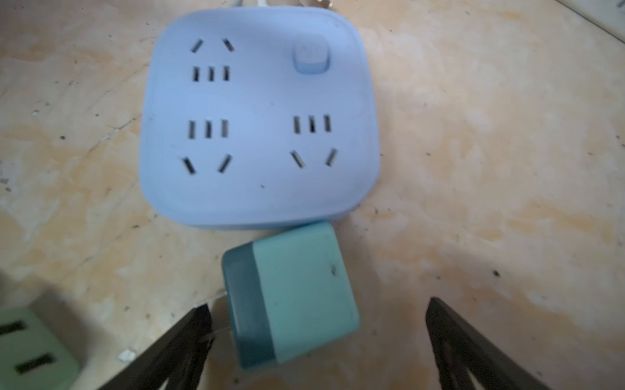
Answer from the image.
Operator: I need the width of the eighth plug. I need it in cm. Answer in JSON.
Robot: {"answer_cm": 4.4}
Operator: What's the z-distance of the blue strip from the camera? I need it in cm. Answer in JSON.
Robot: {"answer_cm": 9.2}
Operator: What is the distance between the camera and the eighth plug? I need it in cm. Answer in JSON.
Robot: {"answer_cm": 8.0}
